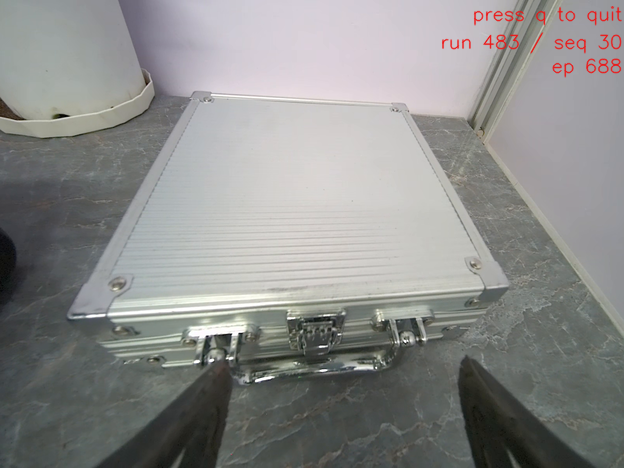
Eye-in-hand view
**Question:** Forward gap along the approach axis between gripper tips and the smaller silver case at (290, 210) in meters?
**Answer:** ~0.086 m

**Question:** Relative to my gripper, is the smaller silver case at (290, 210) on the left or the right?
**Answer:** Left

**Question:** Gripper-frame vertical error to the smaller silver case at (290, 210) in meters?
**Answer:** Up 0.026 m

